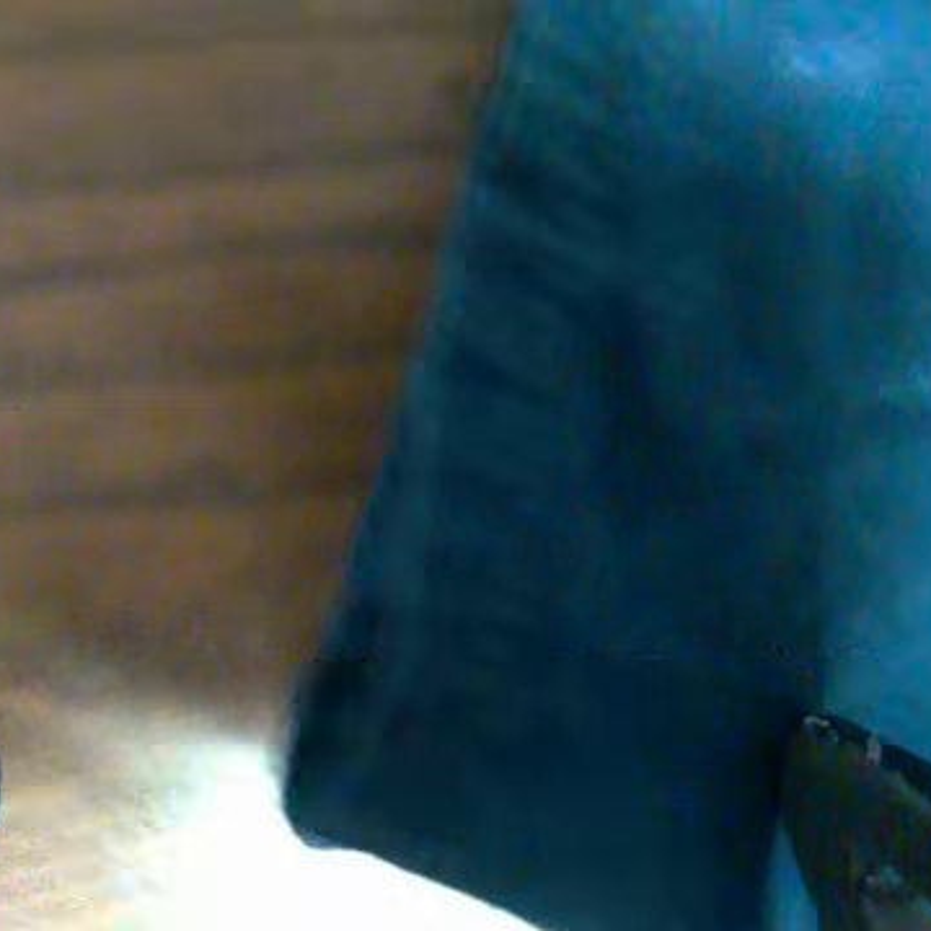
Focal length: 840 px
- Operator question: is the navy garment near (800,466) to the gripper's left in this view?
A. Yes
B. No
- B
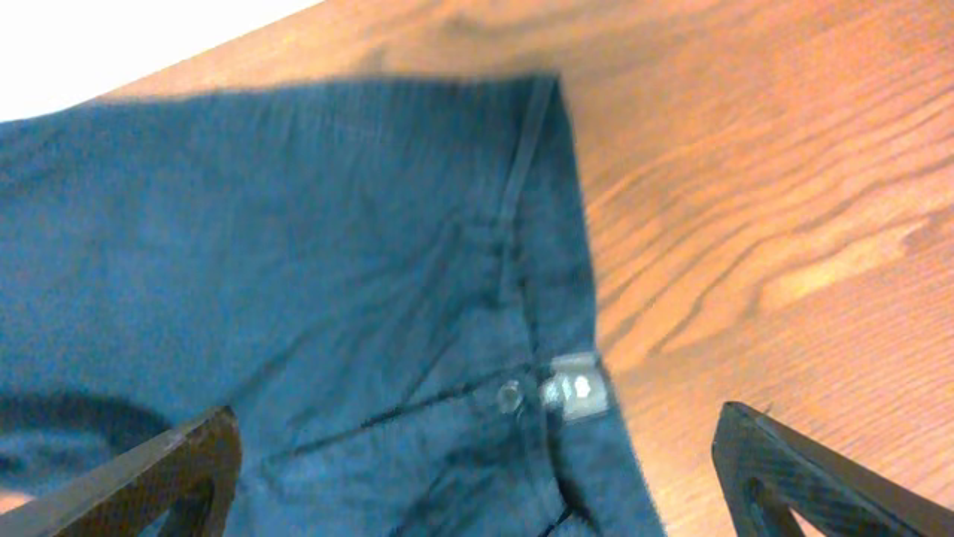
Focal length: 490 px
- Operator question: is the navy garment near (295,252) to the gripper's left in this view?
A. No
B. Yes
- B
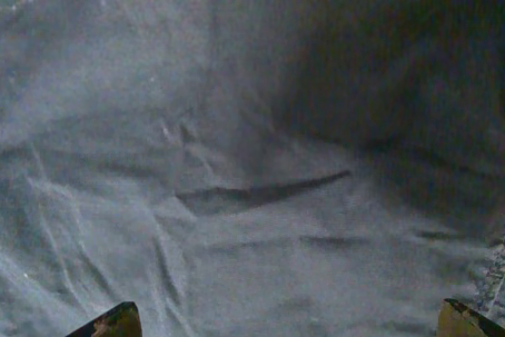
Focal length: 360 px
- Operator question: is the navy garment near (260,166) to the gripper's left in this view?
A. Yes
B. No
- A
